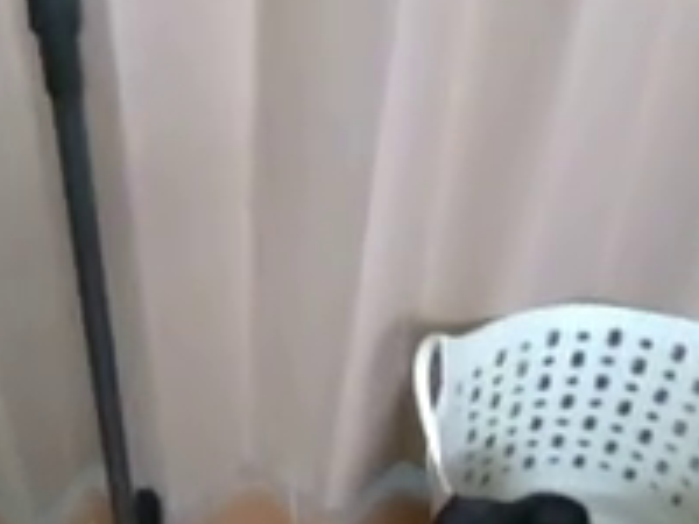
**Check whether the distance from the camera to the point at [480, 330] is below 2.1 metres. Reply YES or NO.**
YES

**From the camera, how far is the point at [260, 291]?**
Roughly 1.22 metres from the viewpoint.

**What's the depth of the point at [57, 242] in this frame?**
Looks like 1.13 metres.

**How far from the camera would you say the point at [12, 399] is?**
About 1.21 metres.

